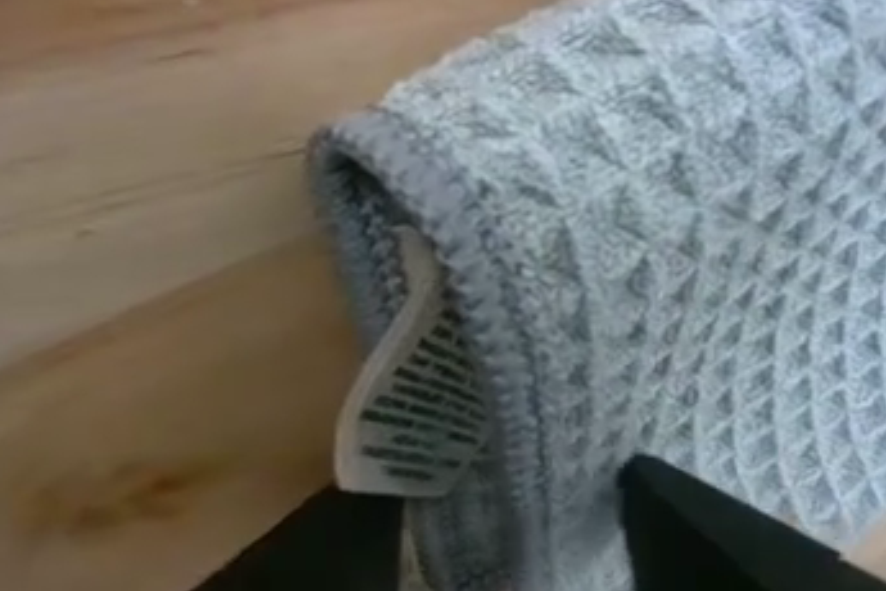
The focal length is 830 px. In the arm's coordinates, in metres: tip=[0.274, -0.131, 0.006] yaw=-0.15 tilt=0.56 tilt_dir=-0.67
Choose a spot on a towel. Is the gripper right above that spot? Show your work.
Towel: pixel (820, 188)
Going straight down, the gripper lands at: (512, 487)
Gap right in the image ≈ 0.029 m
Gap up in the image ≈ 0.042 m
Image right, in the arm's axes = (cos(yaw), sin(yaw)) = (cos(-0.15), sin(-0.15)) = (0.989, -0.149)
Image up, in the arm's axes = (-sin(yaw), cos(yaw)) = (0.149, 0.989)
Move = gap right * image right + gap up * image up = 0.029 * (0.989, -0.149) + 0.042 * (0.149, 0.989) = (0.035, 0.037) m
Goal = tip + move = (0.274, -0.131) + (0.035, 0.037) = (0.309, -0.094) m
Distance to move = sqrt(0.035^2 + 0.037^2) = 0.051 m
Lined up (within 0.02 m)? 0.051 >= 0.02, so no
